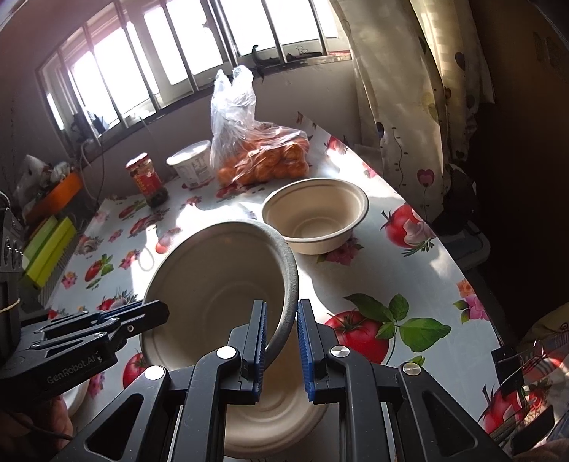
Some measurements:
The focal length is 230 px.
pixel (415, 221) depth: 264 millimetres
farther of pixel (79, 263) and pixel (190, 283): Pixel (79, 263)
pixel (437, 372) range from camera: 140 millimetres
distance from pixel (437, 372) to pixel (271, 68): 767 millimetres
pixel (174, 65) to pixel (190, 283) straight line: 784 millimetres
